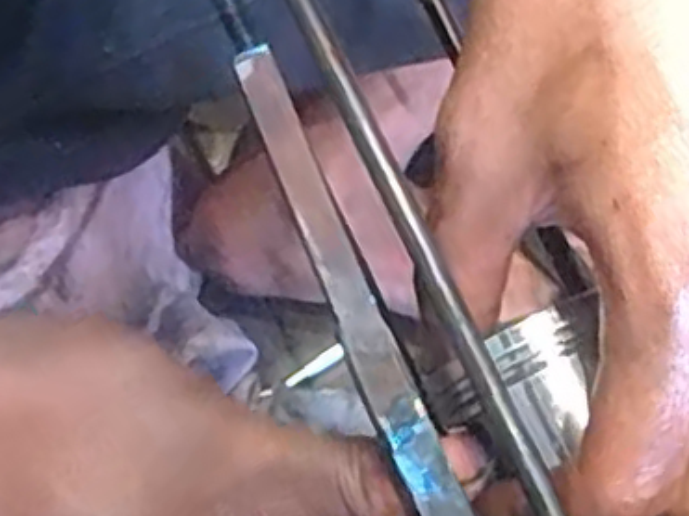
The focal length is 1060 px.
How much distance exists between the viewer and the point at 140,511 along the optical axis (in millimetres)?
203

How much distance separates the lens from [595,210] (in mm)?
179

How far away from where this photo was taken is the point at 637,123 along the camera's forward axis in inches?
6.83

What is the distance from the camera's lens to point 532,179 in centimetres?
19.2

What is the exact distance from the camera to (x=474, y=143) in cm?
19.7

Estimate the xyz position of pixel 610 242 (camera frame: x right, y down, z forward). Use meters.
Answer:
(0.045, -0.002, 0.178)

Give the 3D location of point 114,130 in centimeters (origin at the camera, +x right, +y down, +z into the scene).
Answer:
(-9.0, -4.9, 42.5)

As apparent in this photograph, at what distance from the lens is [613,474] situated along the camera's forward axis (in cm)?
18.8

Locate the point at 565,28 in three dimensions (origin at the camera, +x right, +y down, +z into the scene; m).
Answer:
(0.038, -0.038, 0.183)

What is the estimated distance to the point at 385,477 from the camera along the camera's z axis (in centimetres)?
22.2

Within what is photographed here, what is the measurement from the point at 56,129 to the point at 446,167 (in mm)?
246

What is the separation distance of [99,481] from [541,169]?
10.3cm

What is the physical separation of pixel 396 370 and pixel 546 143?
0.055m

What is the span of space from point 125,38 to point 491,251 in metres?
0.236

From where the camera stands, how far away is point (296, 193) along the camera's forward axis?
0.710 feet

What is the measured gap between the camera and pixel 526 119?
189 millimetres
